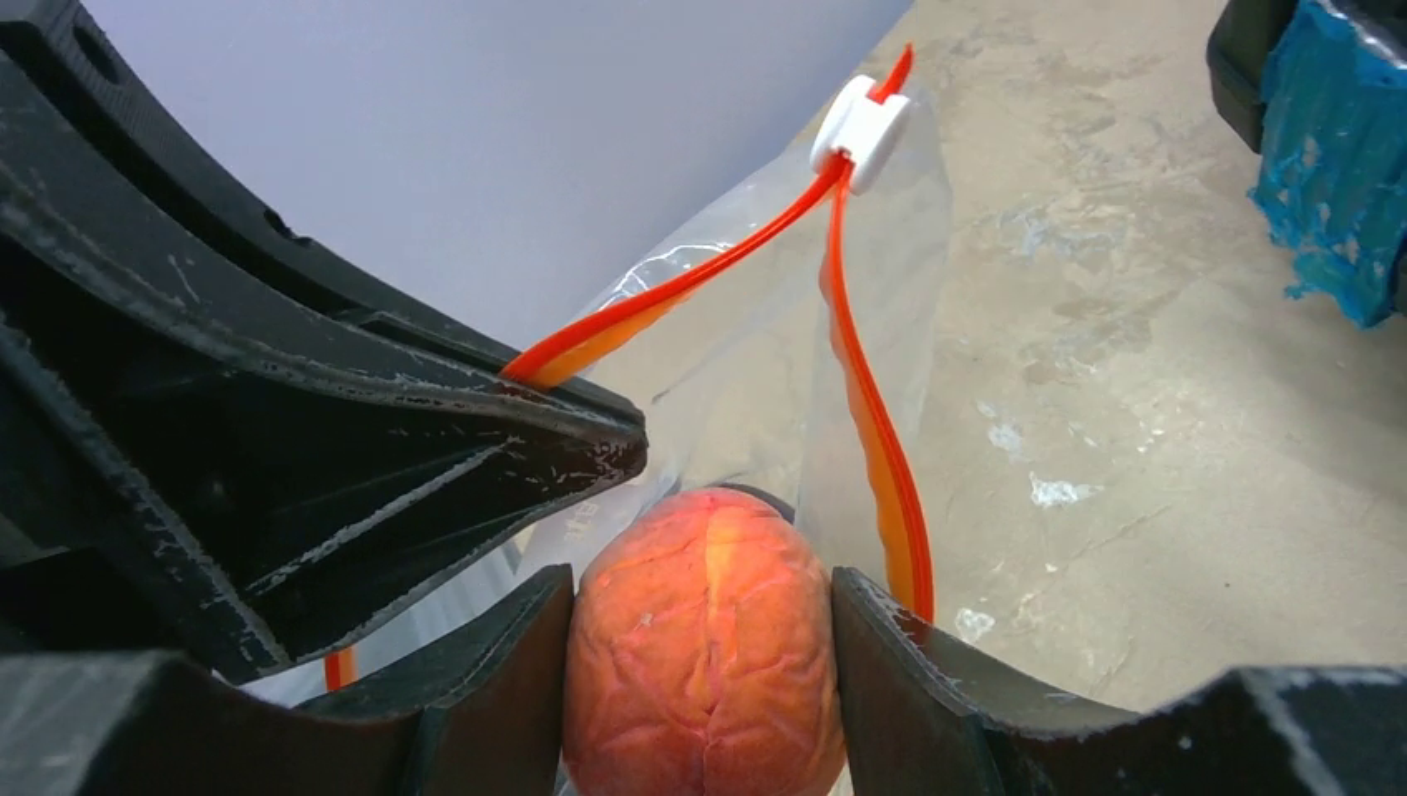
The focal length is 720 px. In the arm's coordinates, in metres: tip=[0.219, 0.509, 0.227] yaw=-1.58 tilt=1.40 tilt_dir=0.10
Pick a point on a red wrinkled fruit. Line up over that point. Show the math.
Red wrinkled fruit: pixel (701, 654)
Going straight down, the gripper lands at: (704, 584)
Gap right in the picture ≈ 0.007 m
Gap up in the picture ≈ -0.018 m
Picture right, in the arm's axes = (cos(yaw), sin(yaw)) = (cos(-1.58), sin(-1.58)) = (-0.009, -1.000)
Picture up, in the arm's axes = (-sin(yaw), cos(yaw)) = (1.000, -0.009)
Move = gap right × picture right + gap up × picture up = 0.007 × (-0.009, -1.000) + (-0.018) × (1.000, -0.009) = (-0.018, -0.007) m
Target = tip + move = (0.219, 0.509) + (-0.018, -0.007) = (0.201, 0.502) m
Distance to move = √((-0.018)² + (-0.007)²) = 0.019 m
Lined up to begin with (within 0.02 m)? 0.019 < 0.02, so yes
